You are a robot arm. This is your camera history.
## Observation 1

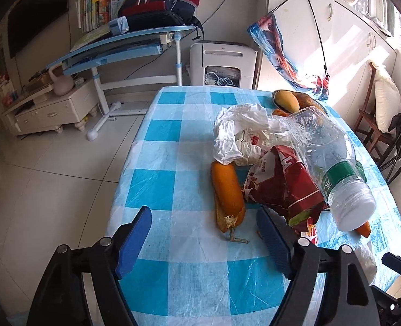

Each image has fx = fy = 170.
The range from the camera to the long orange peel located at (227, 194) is 163 mm.
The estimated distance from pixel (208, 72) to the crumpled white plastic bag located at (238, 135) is 786 mm.
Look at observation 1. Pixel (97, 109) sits 1097 mm from the camera.
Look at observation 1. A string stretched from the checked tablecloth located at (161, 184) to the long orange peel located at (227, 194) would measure 80 mm.
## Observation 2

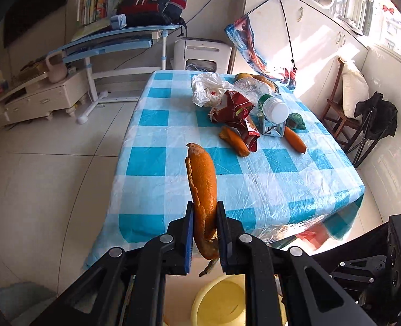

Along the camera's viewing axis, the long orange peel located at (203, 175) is 127 mm out.
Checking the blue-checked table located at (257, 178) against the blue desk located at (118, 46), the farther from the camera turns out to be the blue desk.
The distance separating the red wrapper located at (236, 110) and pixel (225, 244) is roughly 215 mm.
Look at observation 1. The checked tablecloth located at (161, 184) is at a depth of 194 mm.
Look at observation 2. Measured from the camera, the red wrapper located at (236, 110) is 247 mm away.
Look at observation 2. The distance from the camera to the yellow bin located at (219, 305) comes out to 394 mm.
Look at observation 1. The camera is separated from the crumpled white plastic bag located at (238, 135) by 205 mm.
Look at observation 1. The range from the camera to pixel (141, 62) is 954 mm.
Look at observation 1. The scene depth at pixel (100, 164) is 788 mm.
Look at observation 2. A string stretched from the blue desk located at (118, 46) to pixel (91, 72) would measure 499 mm.
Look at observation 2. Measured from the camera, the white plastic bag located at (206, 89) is 328 mm away.
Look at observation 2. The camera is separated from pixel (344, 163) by 276 mm.
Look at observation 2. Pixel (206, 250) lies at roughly 100 mm from the camera.
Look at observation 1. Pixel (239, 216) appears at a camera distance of 148 mm.
